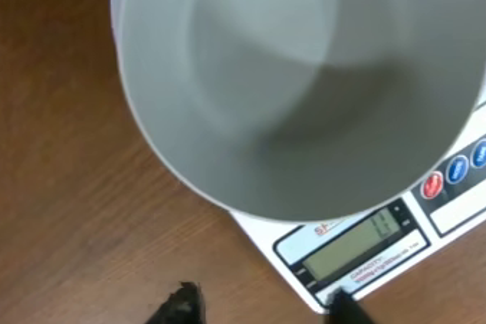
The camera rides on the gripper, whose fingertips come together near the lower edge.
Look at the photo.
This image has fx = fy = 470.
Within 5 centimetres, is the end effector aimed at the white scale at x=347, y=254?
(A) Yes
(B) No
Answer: B
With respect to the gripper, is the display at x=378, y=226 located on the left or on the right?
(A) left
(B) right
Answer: B
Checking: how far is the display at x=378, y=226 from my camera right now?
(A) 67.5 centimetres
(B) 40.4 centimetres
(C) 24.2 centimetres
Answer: C
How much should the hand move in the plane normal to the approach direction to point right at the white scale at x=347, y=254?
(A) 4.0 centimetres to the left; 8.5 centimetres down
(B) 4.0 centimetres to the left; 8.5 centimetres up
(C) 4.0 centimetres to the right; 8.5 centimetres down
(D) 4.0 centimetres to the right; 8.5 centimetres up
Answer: C
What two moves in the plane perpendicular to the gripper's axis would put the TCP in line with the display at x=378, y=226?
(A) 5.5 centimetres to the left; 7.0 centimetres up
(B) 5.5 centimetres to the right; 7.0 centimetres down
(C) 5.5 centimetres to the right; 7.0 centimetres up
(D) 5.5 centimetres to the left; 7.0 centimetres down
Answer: B
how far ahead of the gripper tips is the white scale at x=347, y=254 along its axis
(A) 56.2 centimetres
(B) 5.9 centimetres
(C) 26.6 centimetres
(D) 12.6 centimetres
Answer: D
